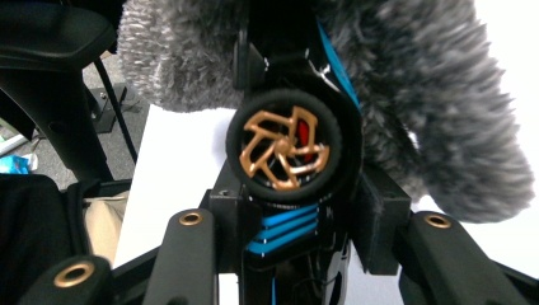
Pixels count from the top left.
A grasp on the wheel at <284, 135> requires a jaw opening of about 2.8 cm.
